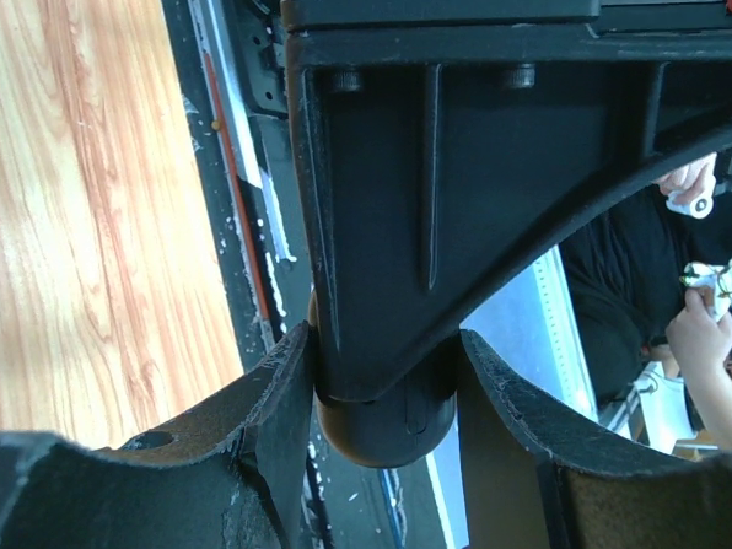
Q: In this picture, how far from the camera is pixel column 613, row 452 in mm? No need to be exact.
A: approx. 68 millimetres
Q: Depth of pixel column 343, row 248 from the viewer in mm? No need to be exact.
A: approx. 106 millimetres
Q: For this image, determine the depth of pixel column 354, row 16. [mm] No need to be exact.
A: approx. 80 millimetres
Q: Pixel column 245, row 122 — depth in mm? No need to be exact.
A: approx. 363 millimetres
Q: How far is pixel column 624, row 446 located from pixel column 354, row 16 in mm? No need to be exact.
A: approx. 73 millimetres
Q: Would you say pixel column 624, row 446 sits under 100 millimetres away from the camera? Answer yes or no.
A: yes
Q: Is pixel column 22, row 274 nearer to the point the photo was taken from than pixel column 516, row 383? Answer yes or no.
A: no
